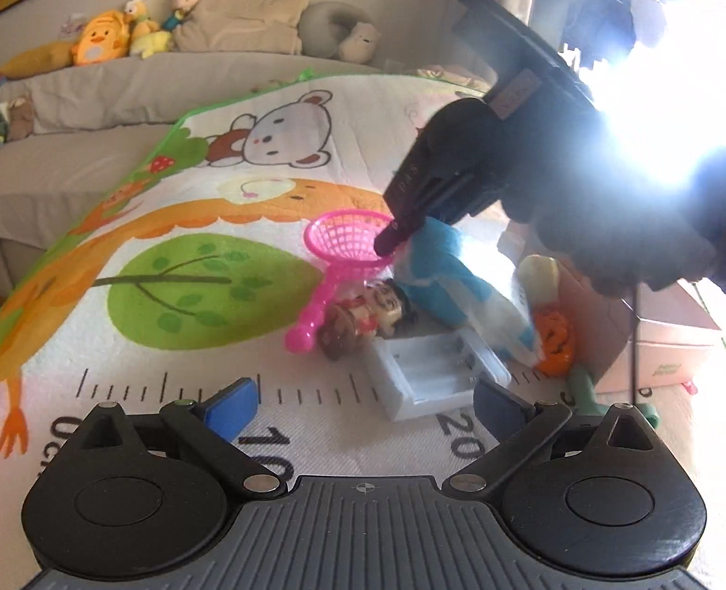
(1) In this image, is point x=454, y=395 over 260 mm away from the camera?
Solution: no
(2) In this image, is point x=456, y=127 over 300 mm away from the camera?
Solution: no
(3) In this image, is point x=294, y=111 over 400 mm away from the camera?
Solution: yes
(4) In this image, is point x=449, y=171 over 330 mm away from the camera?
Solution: no
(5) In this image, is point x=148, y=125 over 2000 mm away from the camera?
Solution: no
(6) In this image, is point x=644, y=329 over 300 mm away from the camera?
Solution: no
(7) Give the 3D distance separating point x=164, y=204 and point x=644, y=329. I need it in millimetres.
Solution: 451
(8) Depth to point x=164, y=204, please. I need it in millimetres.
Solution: 333
